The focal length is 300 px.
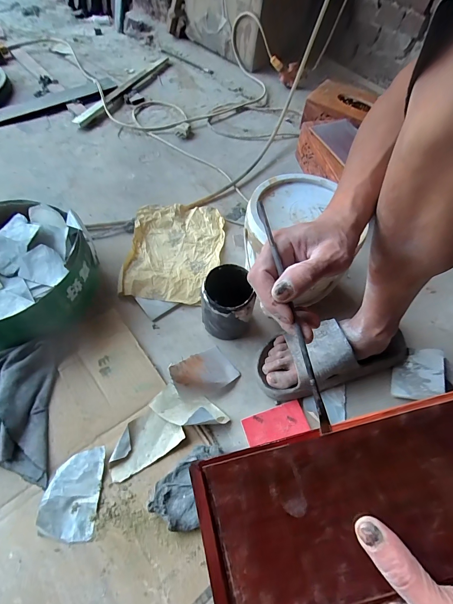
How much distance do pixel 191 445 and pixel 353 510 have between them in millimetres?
268

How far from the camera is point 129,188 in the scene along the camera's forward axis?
0.746 metres

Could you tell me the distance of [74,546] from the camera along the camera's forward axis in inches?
14.57

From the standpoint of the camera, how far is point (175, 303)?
1.863 ft

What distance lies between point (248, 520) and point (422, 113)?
0.324 m

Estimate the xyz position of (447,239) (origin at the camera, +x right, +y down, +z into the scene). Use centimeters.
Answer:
(20.1, -5.7, 27.0)

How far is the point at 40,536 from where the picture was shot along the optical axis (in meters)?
0.375

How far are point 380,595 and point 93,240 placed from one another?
68.2 cm

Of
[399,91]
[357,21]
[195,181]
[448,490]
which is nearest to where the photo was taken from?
[448,490]

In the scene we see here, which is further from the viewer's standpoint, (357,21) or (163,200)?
(357,21)

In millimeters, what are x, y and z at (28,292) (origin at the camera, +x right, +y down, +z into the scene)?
(-341, -16, 511)

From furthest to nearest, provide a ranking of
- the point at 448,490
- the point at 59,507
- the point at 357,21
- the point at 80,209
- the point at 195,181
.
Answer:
the point at 357,21
the point at 195,181
the point at 80,209
the point at 59,507
the point at 448,490

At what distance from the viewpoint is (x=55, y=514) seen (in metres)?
0.378

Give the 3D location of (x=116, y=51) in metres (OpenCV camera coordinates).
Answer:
(-0.401, -0.915, 1.084)

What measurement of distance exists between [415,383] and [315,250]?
0.376 metres

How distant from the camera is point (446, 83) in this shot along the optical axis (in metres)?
0.190

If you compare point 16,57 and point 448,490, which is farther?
point 16,57

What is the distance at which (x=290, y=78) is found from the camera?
0.975 m

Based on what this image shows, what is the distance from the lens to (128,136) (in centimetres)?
85.2

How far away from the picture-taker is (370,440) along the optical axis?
23.3 centimetres

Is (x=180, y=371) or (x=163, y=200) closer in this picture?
(x=180, y=371)

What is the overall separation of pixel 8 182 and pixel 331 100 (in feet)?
2.868

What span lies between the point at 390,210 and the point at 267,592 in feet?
1.078
